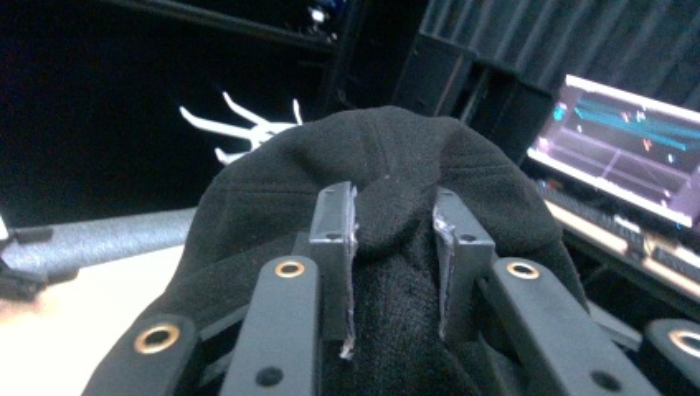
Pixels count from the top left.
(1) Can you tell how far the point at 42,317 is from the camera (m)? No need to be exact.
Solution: 0.51
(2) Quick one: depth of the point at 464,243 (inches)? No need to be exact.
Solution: 3
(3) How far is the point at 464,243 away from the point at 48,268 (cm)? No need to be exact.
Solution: 62
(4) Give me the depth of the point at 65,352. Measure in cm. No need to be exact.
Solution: 48
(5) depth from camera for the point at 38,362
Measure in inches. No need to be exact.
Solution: 18
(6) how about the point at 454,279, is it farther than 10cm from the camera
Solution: no
